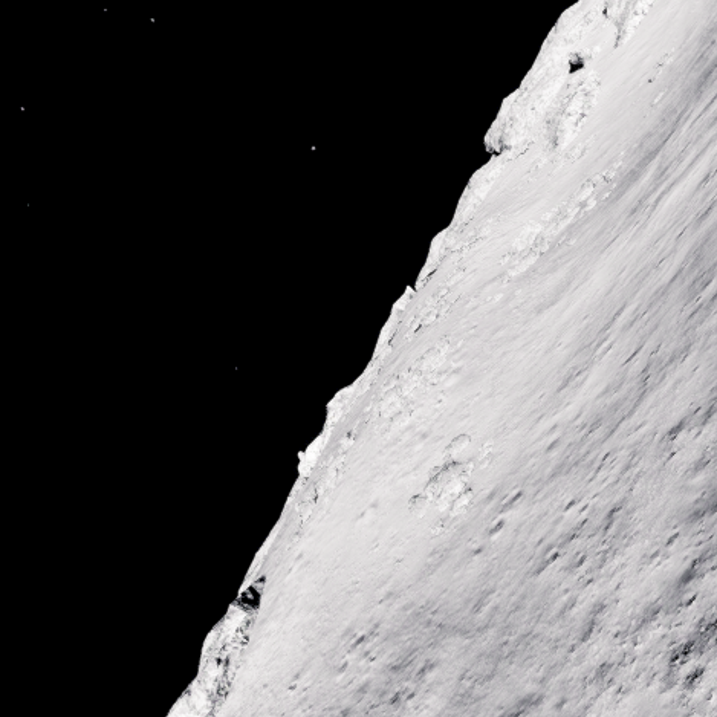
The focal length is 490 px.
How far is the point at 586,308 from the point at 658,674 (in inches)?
644

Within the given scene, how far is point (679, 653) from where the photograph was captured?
23.2ft

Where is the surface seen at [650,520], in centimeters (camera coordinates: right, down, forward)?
(603, 333, 945)

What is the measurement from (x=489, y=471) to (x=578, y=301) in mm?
9226

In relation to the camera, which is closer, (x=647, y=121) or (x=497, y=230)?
(x=647, y=121)

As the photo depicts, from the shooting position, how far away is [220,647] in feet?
105

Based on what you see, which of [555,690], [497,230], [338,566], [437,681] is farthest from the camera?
[497,230]

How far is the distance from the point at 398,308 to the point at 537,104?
106ft

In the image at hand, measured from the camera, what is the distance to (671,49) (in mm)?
39281

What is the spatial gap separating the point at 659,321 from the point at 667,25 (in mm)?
46347

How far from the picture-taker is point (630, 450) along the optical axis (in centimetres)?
1162

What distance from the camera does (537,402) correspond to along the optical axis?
1922 cm

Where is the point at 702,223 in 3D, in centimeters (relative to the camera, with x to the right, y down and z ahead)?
(1164, -454, 1555)

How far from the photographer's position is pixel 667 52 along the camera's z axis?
39641 mm

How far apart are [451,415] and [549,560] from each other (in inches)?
556

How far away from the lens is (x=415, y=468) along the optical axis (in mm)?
25549

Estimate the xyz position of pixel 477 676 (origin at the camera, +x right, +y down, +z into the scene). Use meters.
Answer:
(2.99, 7.84, 11.67)

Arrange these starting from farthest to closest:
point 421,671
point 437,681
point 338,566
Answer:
point 338,566
point 421,671
point 437,681

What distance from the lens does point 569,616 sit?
9.95m

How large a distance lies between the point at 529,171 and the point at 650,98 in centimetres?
1419

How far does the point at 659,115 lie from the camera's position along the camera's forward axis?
3090 cm

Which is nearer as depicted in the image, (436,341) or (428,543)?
(428,543)
